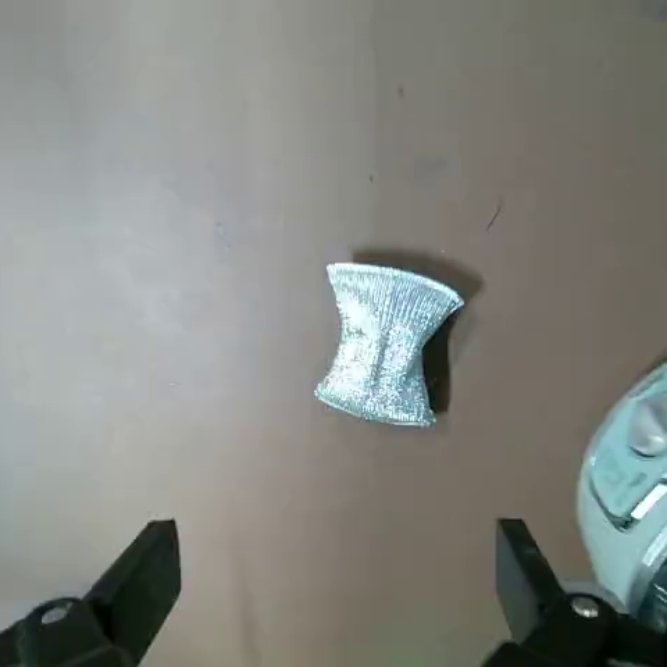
Q1. How far up or down in the gripper frame must the TCP shift to be aligned with the silver sponge?
A1. 5 centimeters up.

Q2. What is the depth gap between the gripper fingertips and the silver sponge, along the approach direction only?
A2. 22 centimeters.

Q3. How far is the silver sponge laterally from where the fingertips are?
A3. 2 centimeters right.

